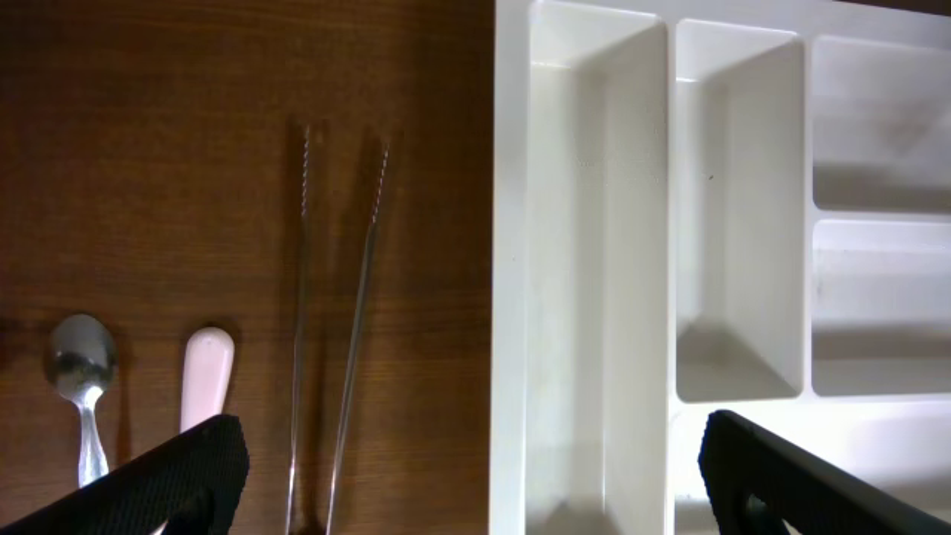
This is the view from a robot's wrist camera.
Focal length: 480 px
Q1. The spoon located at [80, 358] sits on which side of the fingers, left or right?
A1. left

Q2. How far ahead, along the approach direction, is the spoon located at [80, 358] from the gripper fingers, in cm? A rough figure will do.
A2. 12 centimetres

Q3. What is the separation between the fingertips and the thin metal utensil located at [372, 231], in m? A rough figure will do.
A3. 0.18 metres

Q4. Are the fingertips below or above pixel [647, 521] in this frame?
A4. above

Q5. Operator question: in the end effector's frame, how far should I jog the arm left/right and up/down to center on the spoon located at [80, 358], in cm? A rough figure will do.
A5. 19 centimetres to the left / 7 centimetres down

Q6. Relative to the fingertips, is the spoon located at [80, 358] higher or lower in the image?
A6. higher

